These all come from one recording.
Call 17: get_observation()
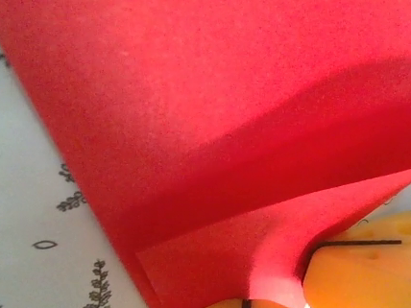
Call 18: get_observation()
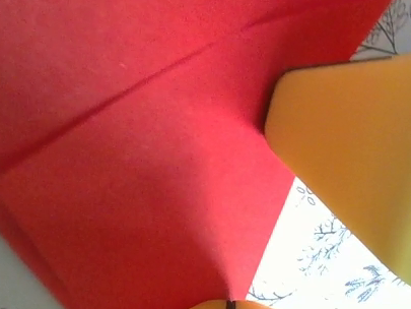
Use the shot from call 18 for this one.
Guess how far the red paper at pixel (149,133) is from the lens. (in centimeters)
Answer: 6.6
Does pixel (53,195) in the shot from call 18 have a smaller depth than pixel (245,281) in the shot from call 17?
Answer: yes
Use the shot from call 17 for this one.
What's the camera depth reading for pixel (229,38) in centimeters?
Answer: 6.4
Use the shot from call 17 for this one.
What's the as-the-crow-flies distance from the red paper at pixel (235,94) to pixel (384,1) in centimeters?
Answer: 3.9
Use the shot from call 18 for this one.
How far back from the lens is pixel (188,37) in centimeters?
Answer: 6.4
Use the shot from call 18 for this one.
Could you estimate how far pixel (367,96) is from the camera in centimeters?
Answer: 6.1
